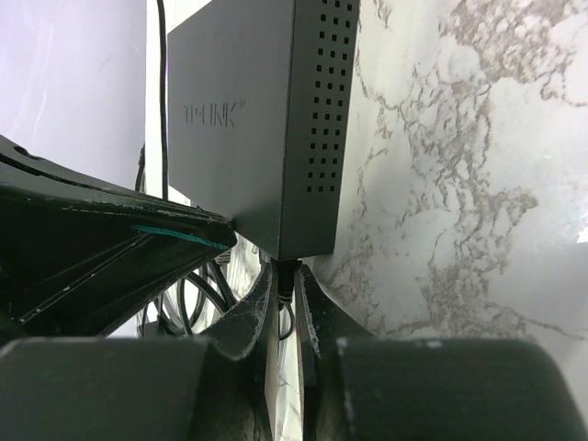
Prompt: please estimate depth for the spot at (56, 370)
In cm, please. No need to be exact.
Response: 3 centimetres, roughly.

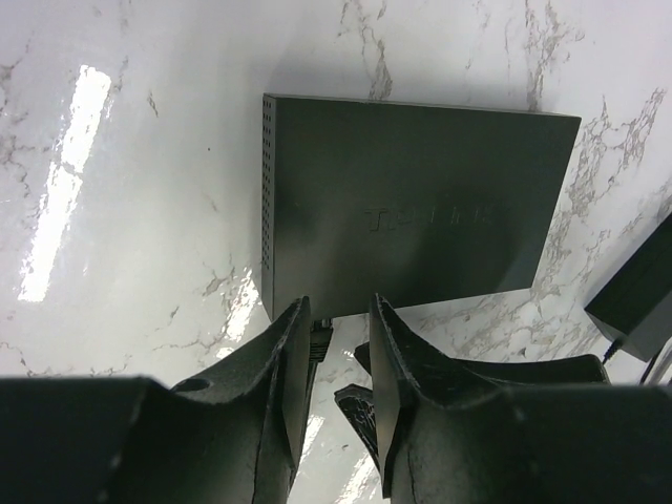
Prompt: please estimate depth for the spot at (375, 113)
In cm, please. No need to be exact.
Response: 17 centimetres, roughly.

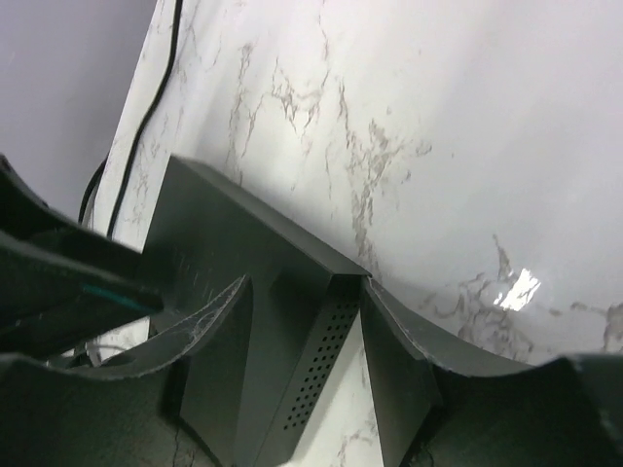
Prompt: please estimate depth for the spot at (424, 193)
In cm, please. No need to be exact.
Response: 14 centimetres, roughly.

